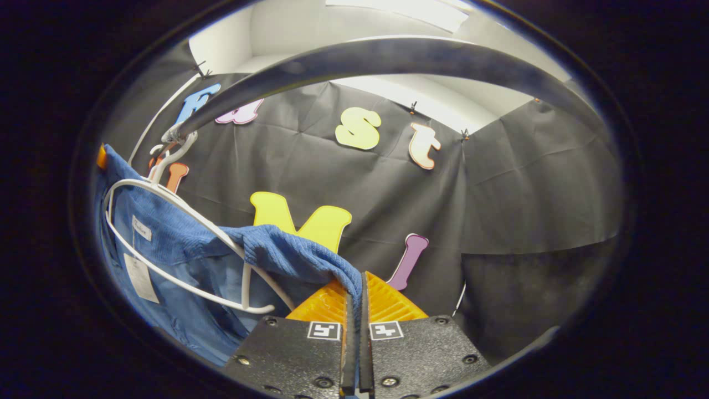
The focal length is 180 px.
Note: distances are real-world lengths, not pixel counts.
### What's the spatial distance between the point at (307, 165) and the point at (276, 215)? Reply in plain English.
The vector from the point at (307, 165) to the point at (276, 215) has a length of 230 millimeters.

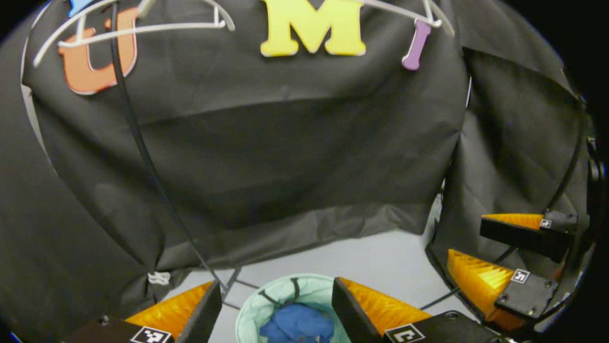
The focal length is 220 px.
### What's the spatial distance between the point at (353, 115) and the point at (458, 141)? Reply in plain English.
The vector from the point at (353, 115) to the point at (458, 141) has a length of 504 millimeters.

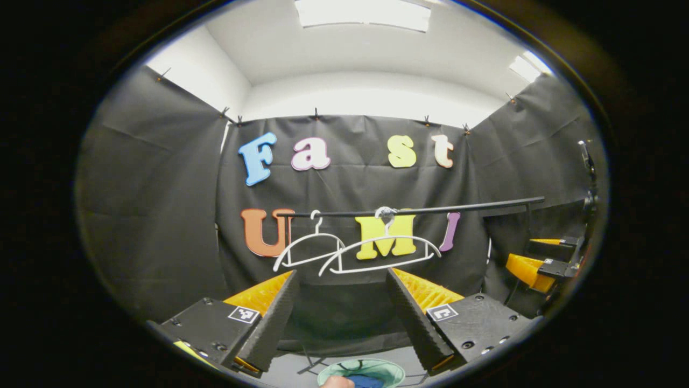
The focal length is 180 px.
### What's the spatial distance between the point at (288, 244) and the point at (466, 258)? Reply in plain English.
The vector from the point at (288, 244) to the point at (466, 258) has a length of 1030 millimeters.

